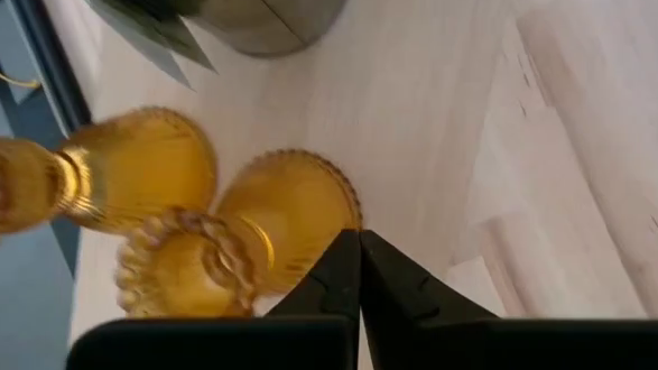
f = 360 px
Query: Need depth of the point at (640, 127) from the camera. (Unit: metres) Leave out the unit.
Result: 0.269
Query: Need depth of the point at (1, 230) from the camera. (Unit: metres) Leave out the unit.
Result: 0.106
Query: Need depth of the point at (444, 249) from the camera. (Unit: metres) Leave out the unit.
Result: 0.162
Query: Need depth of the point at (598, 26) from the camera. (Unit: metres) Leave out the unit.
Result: 0.270
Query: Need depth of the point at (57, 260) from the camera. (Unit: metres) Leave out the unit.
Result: 1.403
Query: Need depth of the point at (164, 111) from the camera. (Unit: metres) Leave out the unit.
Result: 0.181
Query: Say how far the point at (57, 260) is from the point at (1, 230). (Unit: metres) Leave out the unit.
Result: 1.645
